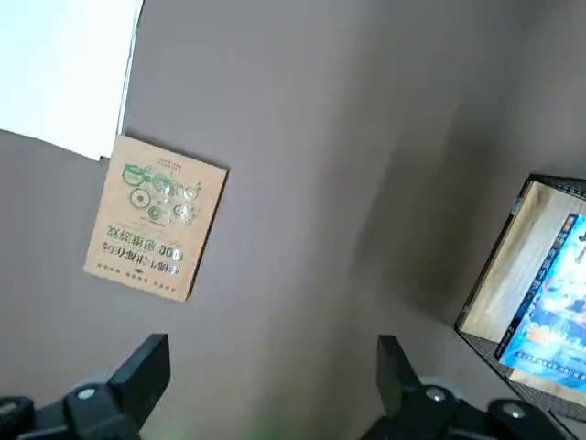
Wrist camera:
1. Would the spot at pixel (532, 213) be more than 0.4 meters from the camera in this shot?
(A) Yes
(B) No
A
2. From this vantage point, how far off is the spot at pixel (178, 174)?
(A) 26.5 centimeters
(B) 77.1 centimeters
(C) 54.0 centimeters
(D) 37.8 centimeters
C
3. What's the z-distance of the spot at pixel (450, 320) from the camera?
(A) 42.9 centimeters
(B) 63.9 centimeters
B
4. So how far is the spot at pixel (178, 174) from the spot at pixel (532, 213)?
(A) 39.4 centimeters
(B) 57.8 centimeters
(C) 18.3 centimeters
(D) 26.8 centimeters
B
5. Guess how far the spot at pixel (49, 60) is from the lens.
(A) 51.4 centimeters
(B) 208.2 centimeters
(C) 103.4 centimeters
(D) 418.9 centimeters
A
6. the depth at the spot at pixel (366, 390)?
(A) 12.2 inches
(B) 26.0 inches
B
